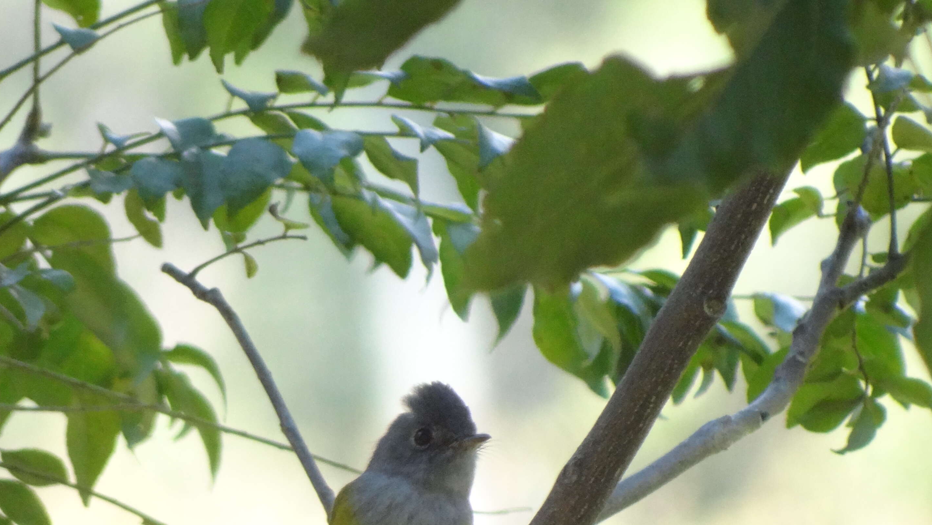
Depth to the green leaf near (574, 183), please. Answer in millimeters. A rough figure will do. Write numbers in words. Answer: three hundred eighty-four millimetres
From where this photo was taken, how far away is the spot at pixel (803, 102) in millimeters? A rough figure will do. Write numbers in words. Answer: three hundred seventy-nine millimetres
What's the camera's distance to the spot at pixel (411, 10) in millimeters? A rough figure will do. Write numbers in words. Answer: three hundred eighty-one millimetres
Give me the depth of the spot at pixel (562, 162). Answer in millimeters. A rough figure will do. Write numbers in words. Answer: three hundred eighty-five millimetres
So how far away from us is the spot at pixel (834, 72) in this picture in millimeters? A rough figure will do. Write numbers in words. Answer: three hundred seventy-nine millimetres
